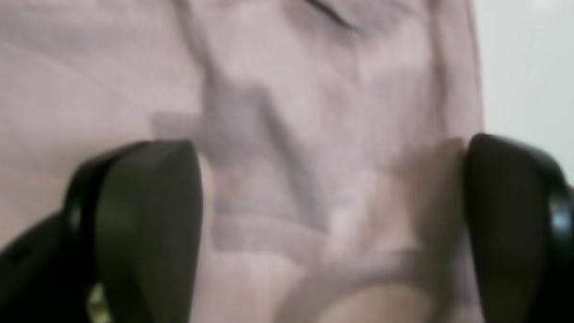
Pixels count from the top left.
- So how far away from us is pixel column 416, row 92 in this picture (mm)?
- 113 mm
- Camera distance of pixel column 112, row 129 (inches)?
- 5 in
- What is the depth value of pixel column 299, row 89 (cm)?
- 11 cm
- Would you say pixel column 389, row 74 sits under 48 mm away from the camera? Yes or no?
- no
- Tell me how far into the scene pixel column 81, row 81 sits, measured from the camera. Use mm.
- 121 mm
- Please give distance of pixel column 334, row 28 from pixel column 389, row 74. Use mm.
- 15 mm
